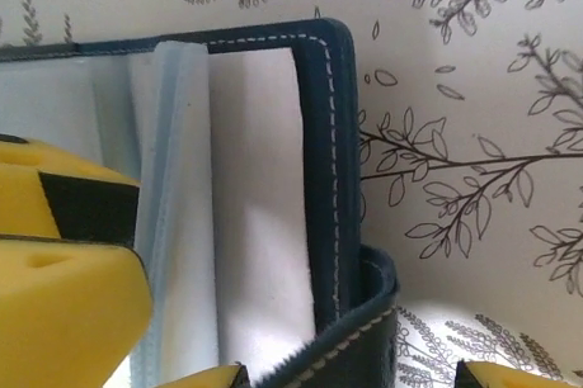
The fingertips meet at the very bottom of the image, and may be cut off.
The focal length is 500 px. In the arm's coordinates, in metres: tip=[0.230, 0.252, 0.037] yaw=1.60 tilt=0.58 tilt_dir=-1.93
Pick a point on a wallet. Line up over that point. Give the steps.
Wallet: at (233, 124)
Spot straight below the gripper: (408, 330)
Gap right in the picture ≈ -0.036 m
Gap up in the picture ≈ 0.047 m
Picture right, in the arm's axes = (cos(yaw), sin(yaw)) = (cos(1.60), sin(1.60)) = (-0.029, 1.000)
Picture up, in the arm's axes = (-sin(yaw), cos(yaw)) = (-1.000, -0.029)
Move = gap right * picture right + gap up * picture up = -0.036 * (-0.029, 1.000) + 0.047 * (-1.000, -0.029) = (-0.046, -0.037) m
Goal = tip + move = (0.230, 0.252) + (-0.046, -0.037) = (0.184, 0.215) m
Distance to move = sqrt((-0.046)^2 + (-0.037)^2) = 0.059 m
Lined up before the move (within 0.02 m)? 0.059 >= 0.02, so no
